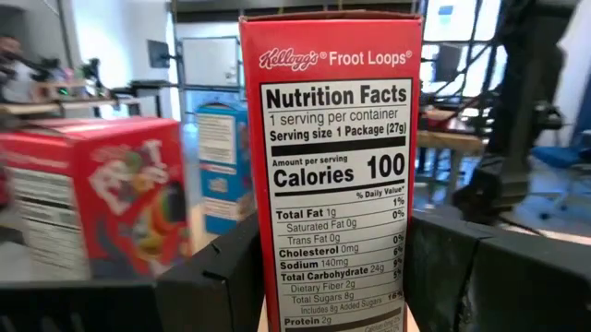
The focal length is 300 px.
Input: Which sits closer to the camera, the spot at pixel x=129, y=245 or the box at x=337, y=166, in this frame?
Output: the box at x=337, y=166
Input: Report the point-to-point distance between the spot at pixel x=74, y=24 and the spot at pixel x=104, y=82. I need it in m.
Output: about 0.63 metres
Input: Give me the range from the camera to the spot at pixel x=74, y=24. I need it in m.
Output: about 3.16 metres
